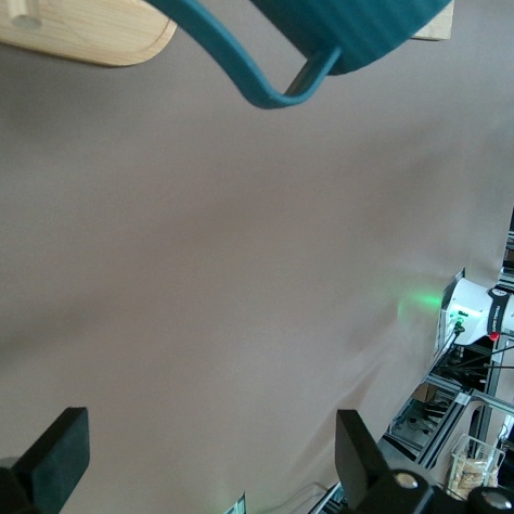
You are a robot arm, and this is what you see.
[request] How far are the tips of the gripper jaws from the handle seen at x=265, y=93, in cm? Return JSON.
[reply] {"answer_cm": 12.2}
